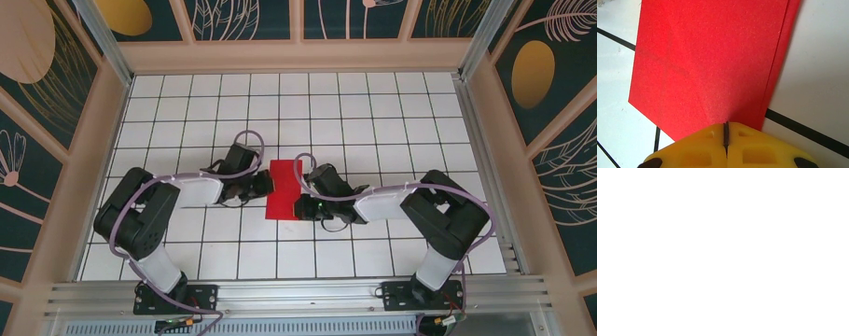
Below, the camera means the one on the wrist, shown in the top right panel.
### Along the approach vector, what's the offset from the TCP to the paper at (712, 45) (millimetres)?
21 mm

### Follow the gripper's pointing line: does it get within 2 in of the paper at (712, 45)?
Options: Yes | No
Yes

